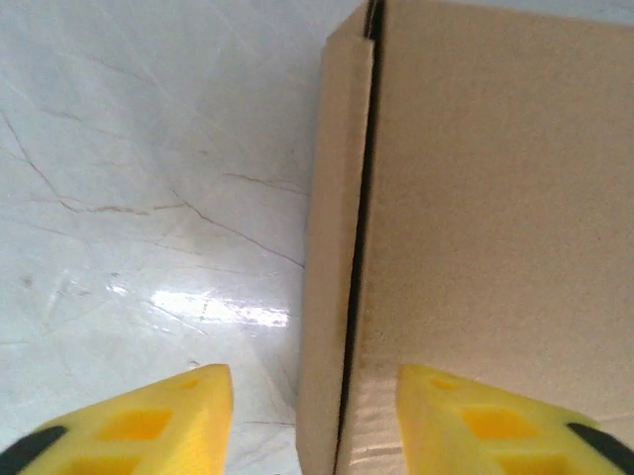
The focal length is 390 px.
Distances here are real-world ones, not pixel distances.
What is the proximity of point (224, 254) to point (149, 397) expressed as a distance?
0.06 meters

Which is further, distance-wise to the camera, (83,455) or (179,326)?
(179,326)

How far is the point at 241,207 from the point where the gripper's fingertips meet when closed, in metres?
0.06

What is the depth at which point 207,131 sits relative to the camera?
0.381 feet

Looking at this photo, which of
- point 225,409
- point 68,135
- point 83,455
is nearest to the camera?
point 83,455

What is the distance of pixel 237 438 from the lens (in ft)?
0.51

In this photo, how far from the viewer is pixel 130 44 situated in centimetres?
10.5

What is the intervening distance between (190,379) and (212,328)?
58 millimetres

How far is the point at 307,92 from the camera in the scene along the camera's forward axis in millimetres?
117

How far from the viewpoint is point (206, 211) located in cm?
12.4

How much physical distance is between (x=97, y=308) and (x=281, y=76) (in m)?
0.10

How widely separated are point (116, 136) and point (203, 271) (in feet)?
0.16

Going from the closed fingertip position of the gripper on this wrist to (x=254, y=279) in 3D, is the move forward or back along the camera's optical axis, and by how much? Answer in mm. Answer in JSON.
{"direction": "forward", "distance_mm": 42}

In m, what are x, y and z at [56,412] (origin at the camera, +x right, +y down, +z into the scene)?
(-0.091, 0.062, 0.137)

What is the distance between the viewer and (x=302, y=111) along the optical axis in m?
0.12

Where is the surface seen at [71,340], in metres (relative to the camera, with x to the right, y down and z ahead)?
(-0.081, 0.034, 0.130)

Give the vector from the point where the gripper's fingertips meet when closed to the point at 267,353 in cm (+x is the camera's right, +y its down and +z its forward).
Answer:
(-1.7, 0.8, 5.3)

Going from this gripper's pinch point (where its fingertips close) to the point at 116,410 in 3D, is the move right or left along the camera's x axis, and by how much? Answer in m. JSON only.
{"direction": "left", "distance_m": 0.036}

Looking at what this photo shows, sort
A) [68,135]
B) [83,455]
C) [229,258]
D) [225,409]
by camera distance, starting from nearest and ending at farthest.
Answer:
[83,455] < [225,409] < [68,135] < [229,258]

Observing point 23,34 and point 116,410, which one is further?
point 23,34

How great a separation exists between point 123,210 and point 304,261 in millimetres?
60

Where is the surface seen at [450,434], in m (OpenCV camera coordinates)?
(0.022, 0.031, 0.061)

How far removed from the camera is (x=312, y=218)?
0.411 ft

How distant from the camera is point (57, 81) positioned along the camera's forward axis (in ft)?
0.34

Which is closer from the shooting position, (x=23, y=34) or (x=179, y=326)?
(x=23, y=34)

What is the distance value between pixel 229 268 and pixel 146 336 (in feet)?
0.12

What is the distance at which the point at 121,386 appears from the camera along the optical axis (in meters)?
0.14
